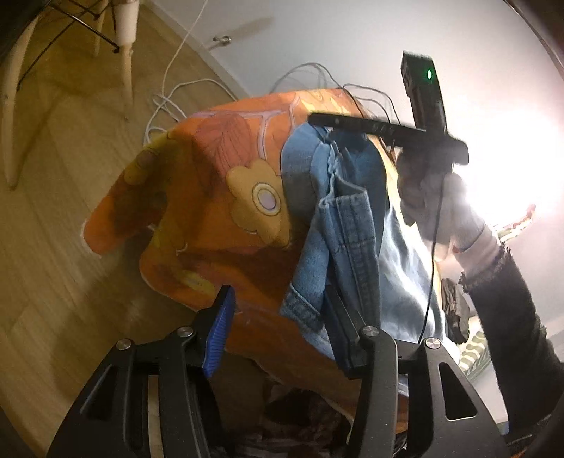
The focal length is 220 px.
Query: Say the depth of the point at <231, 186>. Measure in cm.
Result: approx. 13.1 cm
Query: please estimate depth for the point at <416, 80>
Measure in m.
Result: approx. 0.132 m
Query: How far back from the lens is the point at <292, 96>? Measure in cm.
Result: approx. 23.9 cm
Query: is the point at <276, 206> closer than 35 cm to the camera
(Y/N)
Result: Y
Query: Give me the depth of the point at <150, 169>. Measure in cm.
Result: approx. 14.8 cm
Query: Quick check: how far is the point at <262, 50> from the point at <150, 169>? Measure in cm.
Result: approx. 74.8 cm
